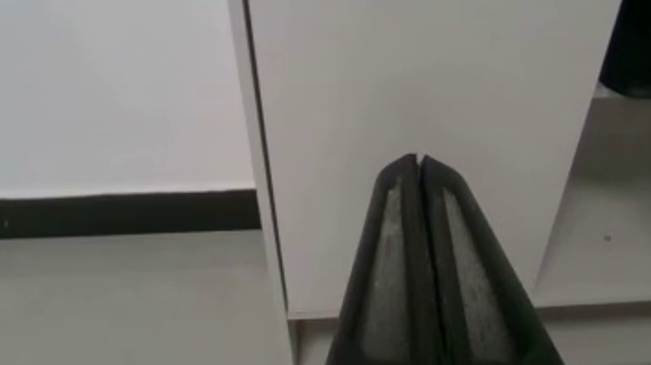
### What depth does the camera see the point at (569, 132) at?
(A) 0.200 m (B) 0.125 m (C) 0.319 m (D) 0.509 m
D

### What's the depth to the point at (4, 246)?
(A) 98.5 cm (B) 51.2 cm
A

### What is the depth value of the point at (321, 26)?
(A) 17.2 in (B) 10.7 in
A

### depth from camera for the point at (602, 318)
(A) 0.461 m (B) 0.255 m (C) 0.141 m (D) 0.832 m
D

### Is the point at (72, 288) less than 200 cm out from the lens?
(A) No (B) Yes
B

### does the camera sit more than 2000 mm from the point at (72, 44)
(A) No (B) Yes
A

